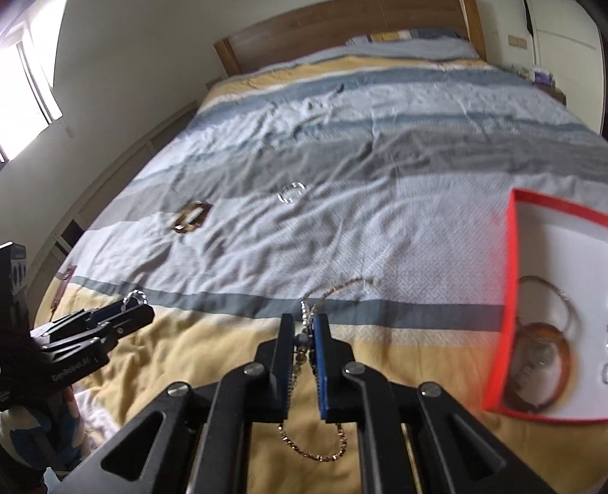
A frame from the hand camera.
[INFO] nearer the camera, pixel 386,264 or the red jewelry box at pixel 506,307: the red jewelry box at pixel 506,307
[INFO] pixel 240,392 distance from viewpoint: 6 cm
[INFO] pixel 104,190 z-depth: 114 cm
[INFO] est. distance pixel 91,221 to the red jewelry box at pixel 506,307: 171 cm
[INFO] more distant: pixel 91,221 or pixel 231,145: pixel 91,221
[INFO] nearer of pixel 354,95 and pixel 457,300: pixel 457,300
